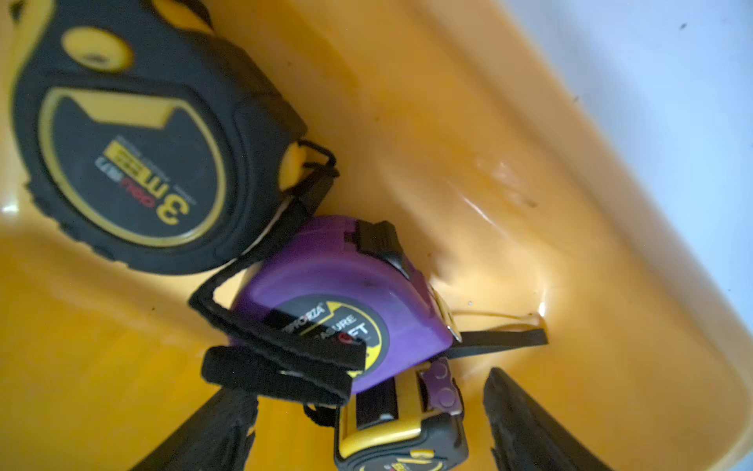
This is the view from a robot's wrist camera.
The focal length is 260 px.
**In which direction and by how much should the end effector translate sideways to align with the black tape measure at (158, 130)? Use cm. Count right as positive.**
-4.8

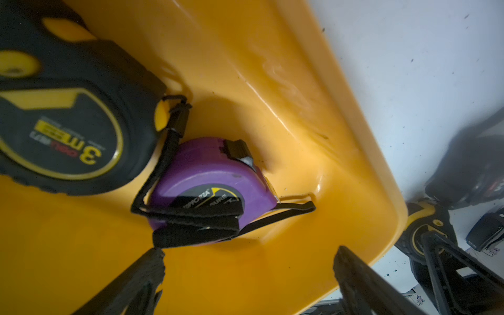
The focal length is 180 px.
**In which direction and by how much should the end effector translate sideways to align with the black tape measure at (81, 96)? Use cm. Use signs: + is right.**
-5.8

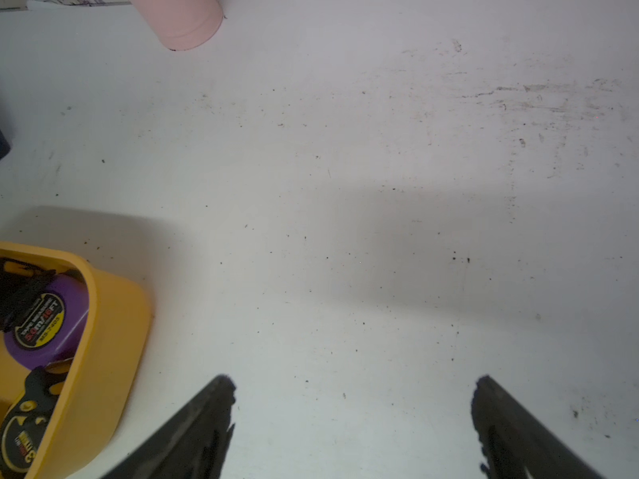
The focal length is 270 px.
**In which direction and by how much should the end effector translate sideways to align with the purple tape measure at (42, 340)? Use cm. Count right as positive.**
-24.5

